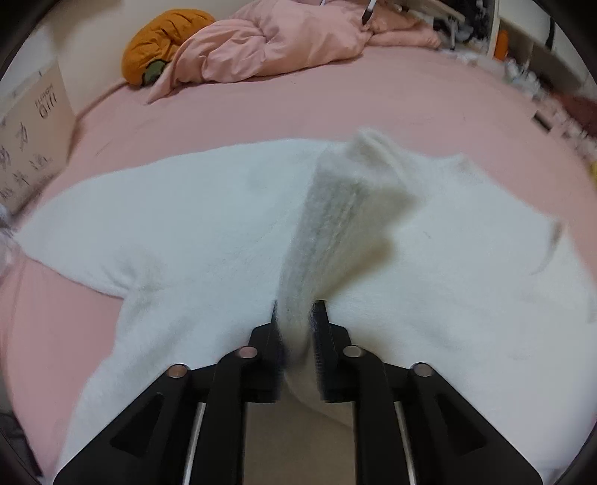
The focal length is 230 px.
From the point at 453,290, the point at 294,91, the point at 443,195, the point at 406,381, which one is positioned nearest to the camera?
the point at 406,381

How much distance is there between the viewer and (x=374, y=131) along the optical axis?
0.216 metres

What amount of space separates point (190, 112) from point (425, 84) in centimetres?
43.0

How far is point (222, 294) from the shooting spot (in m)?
0.128

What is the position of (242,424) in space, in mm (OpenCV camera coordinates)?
(-14, 44, 45)

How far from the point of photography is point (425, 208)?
153mm

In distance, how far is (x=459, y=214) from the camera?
0.149m

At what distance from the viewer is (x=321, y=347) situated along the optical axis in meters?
0.078

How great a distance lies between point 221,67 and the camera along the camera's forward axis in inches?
12.41

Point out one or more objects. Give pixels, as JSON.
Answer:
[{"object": "crumpled pink quilt", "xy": [276, 41]}, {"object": "orange pumpkin-shaped cushion", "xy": [161, 41]}]

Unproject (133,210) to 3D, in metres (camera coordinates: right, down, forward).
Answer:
(-0.153, -0.038, 0.173)

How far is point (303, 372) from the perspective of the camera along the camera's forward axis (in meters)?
0.102

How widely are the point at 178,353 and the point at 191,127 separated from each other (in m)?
0.280

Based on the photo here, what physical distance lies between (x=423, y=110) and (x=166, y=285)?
0.366m

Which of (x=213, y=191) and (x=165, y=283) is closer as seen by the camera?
(x=165, y=283)

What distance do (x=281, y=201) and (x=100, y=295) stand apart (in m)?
0.177

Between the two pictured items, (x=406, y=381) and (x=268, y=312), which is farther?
(x=268, y=312)

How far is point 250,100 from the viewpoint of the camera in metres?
0.280
